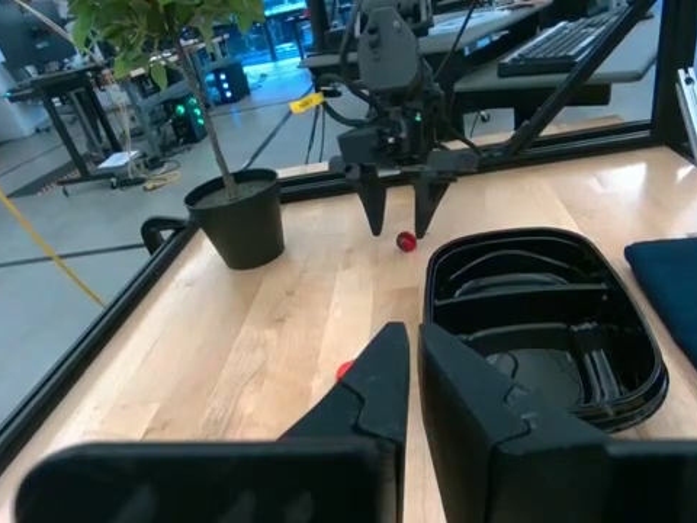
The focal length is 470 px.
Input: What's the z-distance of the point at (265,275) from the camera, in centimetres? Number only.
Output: 59.2
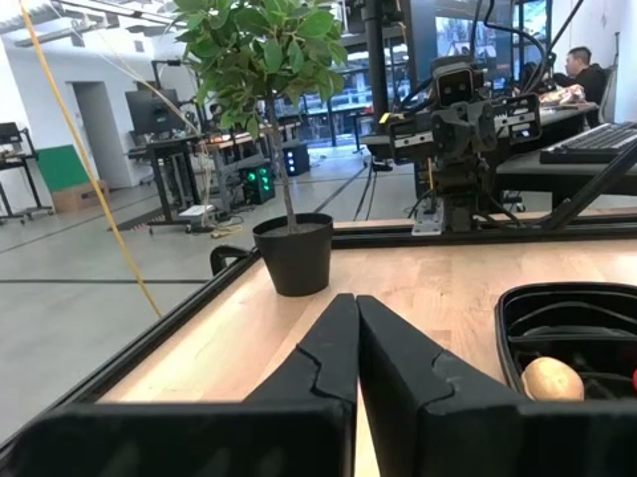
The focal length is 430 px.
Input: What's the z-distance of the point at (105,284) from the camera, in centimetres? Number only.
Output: 338.2
